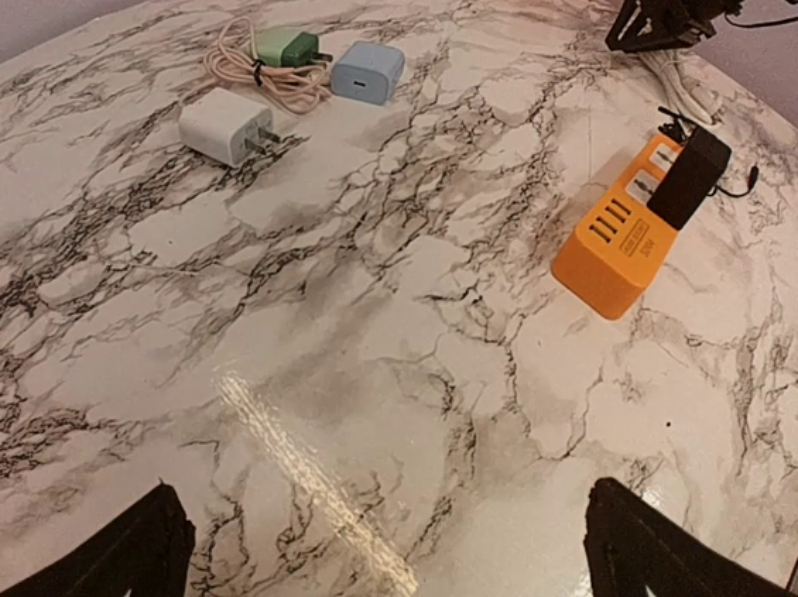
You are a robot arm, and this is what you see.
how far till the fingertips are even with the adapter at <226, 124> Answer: The adapter at <226, 124> is 8.0 in ahead.
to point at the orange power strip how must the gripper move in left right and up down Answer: It needs 4.3 in right and 0.0 in up.
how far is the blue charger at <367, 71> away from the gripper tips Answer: Around 11.1 in, I'd say.
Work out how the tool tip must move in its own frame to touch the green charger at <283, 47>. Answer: Go 2.8 in left, 4.0 in up and 11.3 in forward.
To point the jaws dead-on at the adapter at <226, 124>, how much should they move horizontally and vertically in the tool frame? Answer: In gripper coordinates, pointing the fingers straight at the adapter at <226, 124> calls for a shift of 3.5 in left and 2.2 in up.
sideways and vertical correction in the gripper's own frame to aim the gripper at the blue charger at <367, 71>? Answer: The in-plane displacement from the gripper axis to the blue charger at <367, 71> amounts to 0.4 in left and 3.2 in up.
